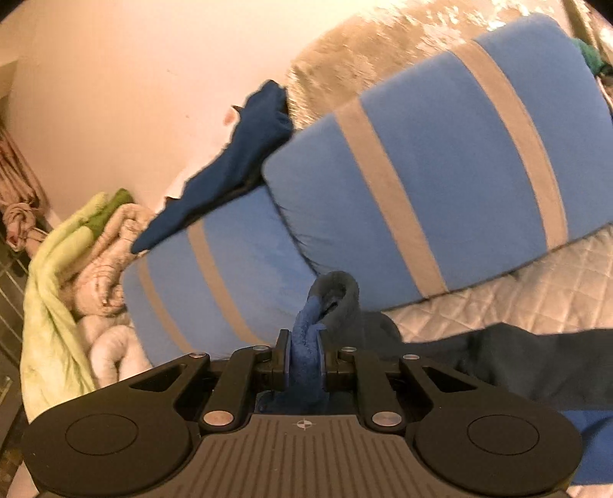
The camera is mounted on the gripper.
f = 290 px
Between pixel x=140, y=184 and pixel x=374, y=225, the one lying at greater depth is pixel x=140, y=184.
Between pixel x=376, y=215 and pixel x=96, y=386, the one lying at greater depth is pixel x=96, y=386.
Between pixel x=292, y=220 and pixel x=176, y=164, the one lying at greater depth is pixel x=176, y=164.
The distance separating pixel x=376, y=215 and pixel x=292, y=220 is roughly 0.137 m.
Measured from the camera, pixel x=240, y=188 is 0.499 m away.
